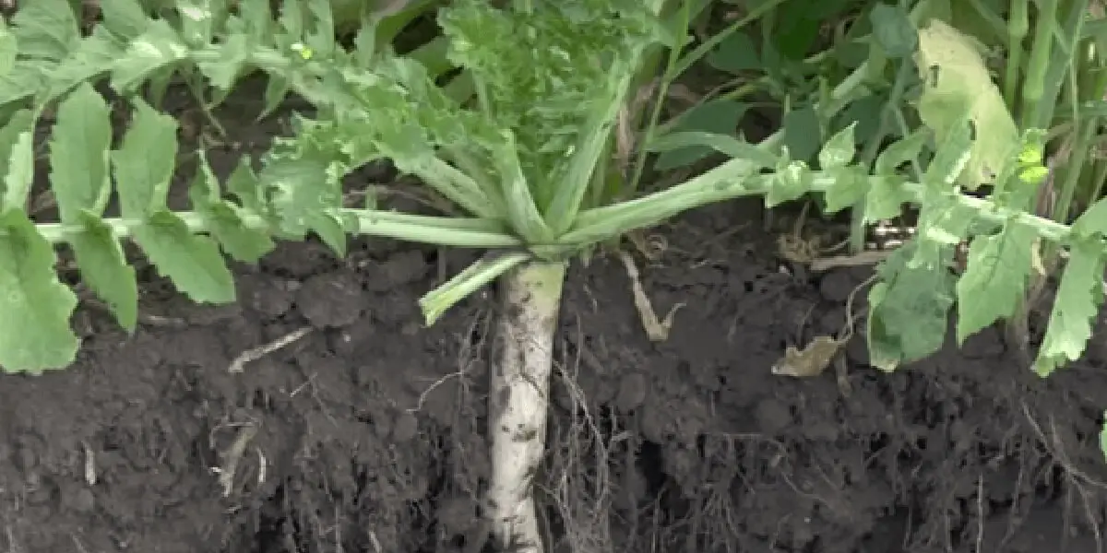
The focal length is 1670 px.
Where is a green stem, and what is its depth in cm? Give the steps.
Location: (758, 186)
Edges: (581, 212), (1068, 230)
Apparent span = sqrt((1068 - 581)**2 + (230 - 212)**2) = 487 px
Physical span ~ 25.0 cm
Distance from the camera = focal length * physical span / apparent span = 1670 * 25.0 / 487 = 85.7 cm
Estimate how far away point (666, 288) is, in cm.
92.9
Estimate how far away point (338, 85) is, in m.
0.786
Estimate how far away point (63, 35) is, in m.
0.805
